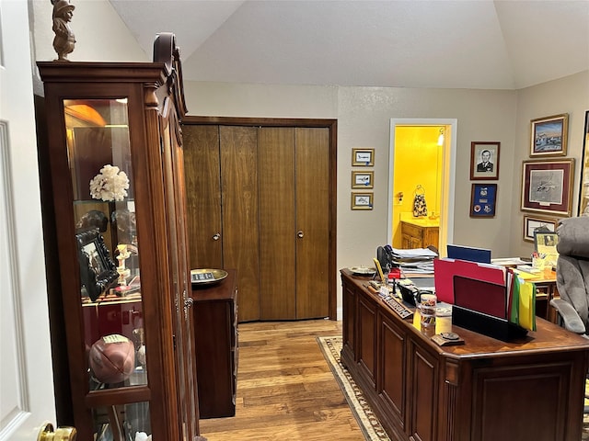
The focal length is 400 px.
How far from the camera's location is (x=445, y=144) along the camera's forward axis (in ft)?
14.1

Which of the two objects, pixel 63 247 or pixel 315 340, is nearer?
pixel 63 247

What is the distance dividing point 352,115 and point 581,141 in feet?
6.71

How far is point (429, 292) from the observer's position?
7.44 feet

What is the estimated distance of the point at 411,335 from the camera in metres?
1.96

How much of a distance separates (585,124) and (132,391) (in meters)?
3.95

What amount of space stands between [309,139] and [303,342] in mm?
2031

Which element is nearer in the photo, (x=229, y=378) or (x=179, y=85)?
(x=179, y=85)

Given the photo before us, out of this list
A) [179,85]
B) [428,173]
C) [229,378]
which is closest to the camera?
[179,85]

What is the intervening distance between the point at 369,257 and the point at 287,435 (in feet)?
7.52

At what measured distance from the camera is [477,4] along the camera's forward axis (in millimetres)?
3408

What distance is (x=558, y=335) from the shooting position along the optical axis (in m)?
1.80

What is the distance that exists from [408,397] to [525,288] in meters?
0.83

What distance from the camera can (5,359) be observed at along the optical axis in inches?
27.5

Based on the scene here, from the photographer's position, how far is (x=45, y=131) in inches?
46.9

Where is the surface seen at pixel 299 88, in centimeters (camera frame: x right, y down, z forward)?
(5, -133, 399)

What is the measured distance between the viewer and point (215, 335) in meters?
2.49

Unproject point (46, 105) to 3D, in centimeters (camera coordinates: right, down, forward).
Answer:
(-68, -32, 109)

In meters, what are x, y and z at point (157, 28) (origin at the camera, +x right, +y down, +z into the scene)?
(-0.90, -1.27, 2.61)

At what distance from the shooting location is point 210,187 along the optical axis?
4.03m

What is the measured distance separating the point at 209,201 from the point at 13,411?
339 cm

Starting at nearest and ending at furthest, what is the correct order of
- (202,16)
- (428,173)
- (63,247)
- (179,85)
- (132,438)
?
1. (63,247)
2. (132,438)
3. (179,85)
4. (202,16)
5. (428,173)

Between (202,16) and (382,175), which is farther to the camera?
(382,175)
